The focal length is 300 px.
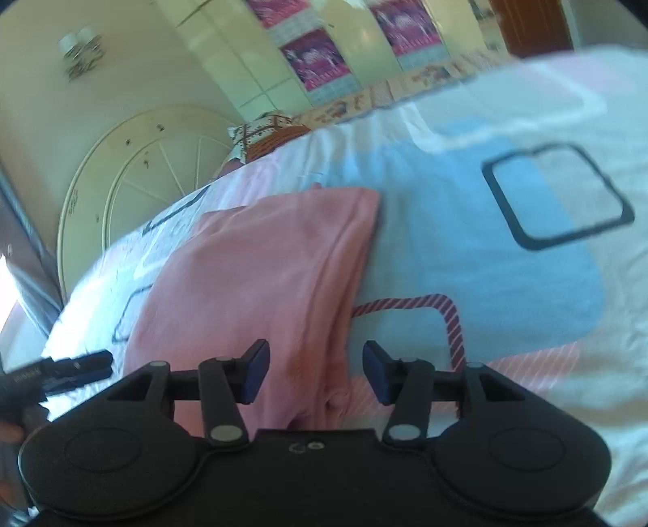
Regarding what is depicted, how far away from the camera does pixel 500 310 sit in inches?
5.68

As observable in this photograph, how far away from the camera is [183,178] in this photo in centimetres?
151.3

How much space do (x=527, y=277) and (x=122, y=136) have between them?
167.5 centimetres

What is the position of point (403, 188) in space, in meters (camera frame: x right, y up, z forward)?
(0.076, 0.080, 0.255)

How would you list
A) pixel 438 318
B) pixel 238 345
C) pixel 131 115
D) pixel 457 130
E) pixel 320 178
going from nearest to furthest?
pixel 438 318 → pixel 238 345 → pixel 457 130 → pixel 320 178 → pixel 131 115

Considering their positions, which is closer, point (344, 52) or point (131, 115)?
point (131, 115)

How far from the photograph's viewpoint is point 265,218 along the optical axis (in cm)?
28.6

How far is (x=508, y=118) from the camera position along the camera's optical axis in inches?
9.33

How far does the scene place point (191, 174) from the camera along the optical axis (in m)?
1.580

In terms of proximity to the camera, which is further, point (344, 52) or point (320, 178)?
point (344, 52)

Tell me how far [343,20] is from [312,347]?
2299 millimetres

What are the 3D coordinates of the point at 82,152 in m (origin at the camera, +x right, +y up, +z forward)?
(-1.126, 0.601, 1.020)

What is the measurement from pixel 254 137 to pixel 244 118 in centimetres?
92.4

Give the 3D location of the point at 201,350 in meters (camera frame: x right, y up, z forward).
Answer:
(-0.090, -0.055, 0.214)

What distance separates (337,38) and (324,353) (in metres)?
2.296

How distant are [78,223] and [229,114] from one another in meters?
1.580

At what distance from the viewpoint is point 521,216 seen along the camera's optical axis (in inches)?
6.70

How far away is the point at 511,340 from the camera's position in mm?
131

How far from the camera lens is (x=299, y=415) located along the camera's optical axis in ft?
0.500

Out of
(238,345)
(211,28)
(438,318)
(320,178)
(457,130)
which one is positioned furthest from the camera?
(211,28)

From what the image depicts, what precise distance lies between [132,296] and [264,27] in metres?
2.180

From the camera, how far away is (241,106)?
212.8 centimetres

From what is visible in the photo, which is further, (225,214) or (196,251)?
(225,214)
